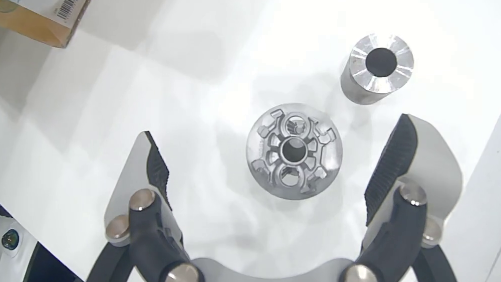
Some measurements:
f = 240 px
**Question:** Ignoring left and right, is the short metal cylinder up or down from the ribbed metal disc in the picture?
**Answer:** up

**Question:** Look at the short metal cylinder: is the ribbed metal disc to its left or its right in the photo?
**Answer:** left

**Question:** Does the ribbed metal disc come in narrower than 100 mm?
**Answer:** yes

